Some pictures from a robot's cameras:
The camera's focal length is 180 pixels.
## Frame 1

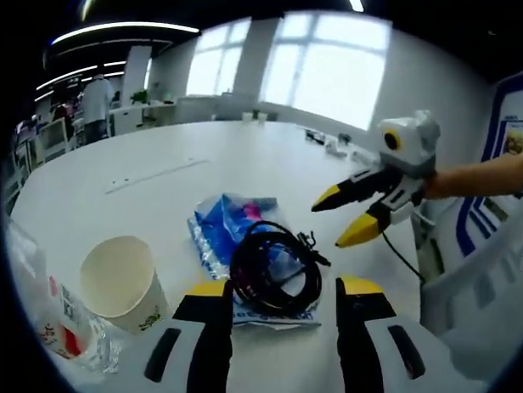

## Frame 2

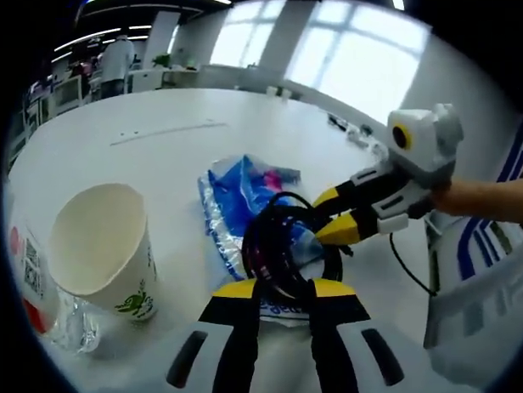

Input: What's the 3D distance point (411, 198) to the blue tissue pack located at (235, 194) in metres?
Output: 0.179
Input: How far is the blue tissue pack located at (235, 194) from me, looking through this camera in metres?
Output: 0.195
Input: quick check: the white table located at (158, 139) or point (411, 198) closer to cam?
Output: point (411, 198)
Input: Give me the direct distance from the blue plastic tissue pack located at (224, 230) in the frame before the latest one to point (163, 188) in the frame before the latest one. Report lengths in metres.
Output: 0.197
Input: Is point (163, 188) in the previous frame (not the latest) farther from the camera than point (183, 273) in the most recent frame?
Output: Yes
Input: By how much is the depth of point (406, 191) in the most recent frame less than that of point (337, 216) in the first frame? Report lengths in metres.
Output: 0.214
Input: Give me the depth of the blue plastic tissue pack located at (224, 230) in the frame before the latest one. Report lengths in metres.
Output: 0.222
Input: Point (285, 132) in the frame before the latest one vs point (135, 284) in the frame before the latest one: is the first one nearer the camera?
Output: No
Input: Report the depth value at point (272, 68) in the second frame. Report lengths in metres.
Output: 2.452
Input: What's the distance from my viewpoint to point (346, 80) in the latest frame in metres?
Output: 1.799
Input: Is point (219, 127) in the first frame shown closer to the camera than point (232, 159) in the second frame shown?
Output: No
